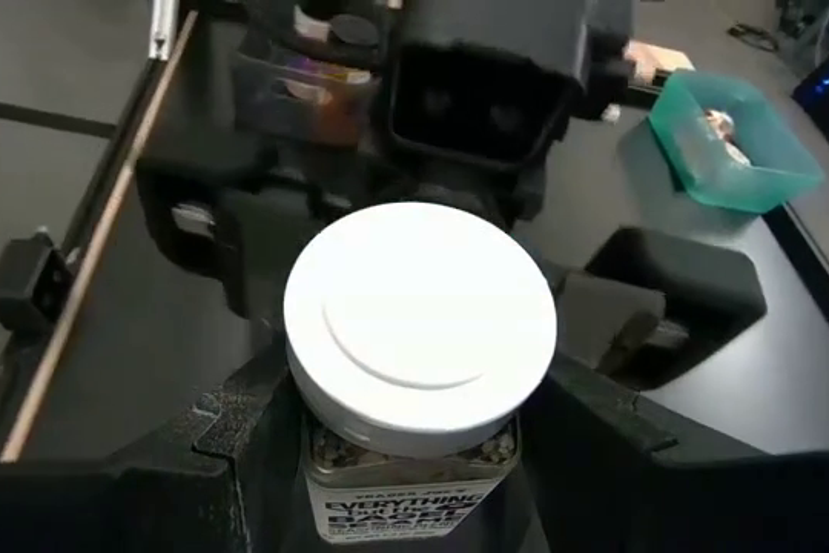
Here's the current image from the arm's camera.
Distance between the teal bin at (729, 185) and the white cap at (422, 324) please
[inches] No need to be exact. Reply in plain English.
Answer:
As the crow flies, the teal bin at (729, 185) to the white cap at (422, 324) is 25 in.
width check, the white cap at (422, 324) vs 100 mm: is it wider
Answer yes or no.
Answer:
no
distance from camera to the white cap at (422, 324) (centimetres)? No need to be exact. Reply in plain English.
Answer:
The range from the camera to the white cap at (422, 324) is 8 cm.
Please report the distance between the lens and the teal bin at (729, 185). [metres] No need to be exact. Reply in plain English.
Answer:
The teal bin at (729, 185) is at a depth of 0.56 m.
